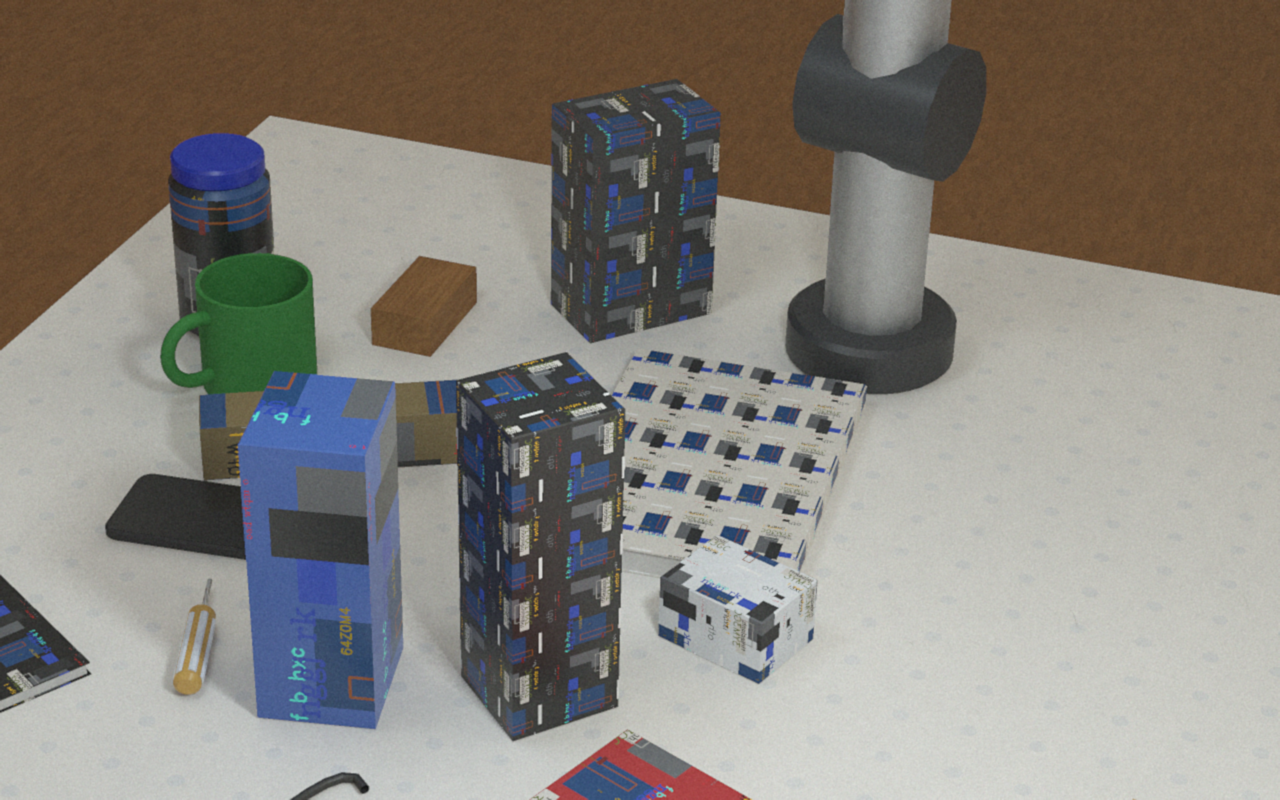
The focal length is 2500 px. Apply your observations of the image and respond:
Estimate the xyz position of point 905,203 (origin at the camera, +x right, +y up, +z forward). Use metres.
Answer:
(0.178, 0.132, 1.675)

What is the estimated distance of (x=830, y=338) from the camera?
1721mm

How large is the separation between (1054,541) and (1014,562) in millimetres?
37

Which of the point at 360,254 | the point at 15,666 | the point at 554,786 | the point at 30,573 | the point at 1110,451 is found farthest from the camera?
the point at 360,254

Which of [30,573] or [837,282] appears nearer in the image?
[30,573]

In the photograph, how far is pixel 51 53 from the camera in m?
3.769

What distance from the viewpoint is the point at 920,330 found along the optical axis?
68.24 inches

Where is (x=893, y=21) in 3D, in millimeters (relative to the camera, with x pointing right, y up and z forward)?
(163, 243, 1605)

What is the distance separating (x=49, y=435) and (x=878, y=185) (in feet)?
1.889

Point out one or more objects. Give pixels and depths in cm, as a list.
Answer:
- jar [217, 206]: 170.4 cm
- box [540, 542]: 133.5 cm

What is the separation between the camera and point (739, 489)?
5.211 ft

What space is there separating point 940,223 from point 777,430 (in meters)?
1.758

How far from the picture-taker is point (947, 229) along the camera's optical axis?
334.6cm

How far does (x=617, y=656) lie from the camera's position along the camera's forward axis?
4.609 feet

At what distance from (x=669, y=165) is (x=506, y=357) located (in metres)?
0.177

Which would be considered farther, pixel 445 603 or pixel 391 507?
pixel 445 603

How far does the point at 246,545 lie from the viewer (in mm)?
1347

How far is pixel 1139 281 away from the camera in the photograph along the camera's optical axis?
6.153ft
